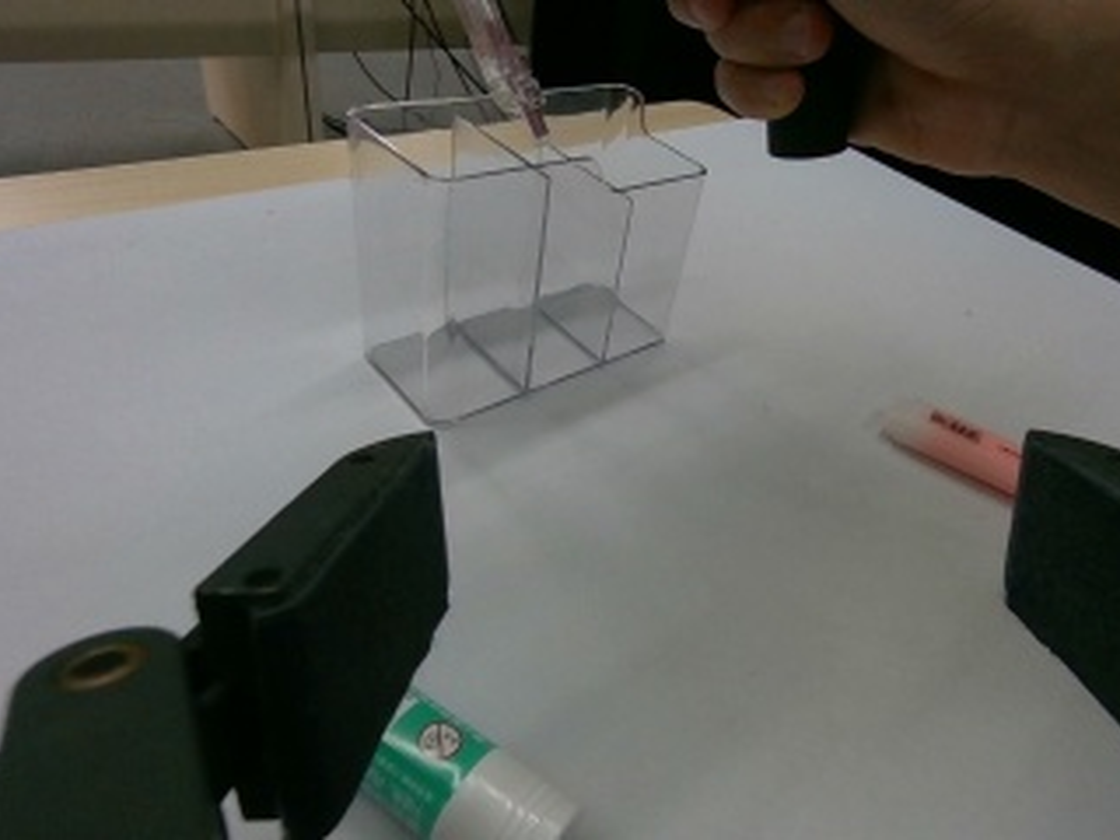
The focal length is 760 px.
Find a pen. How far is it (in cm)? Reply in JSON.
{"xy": [516, 92], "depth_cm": 23.0}
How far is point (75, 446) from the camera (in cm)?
24.9
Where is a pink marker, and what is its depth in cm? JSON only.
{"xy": [922, 428], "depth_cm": 32.9}
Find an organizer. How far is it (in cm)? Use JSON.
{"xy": [523, 236], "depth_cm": 26.0}
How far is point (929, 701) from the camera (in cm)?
23.9
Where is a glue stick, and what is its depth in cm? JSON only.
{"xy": [442, 778], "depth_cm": 16.9}
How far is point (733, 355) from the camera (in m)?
0.368
